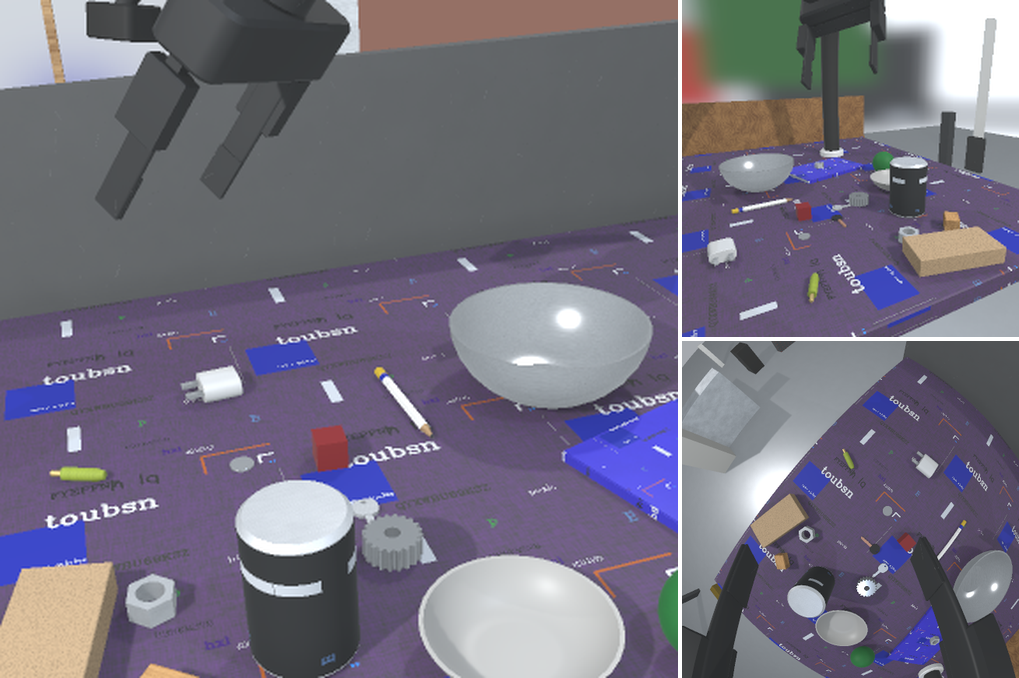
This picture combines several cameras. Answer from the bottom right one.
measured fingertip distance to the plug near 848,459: 0.286 metres
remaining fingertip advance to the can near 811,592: 0.072 metres
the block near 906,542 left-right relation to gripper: right
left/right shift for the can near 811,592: left: 0.036 metres
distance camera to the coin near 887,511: 0.349 metres
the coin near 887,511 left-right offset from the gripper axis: right: 0.122 metres
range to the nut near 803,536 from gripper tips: 0.288 metres
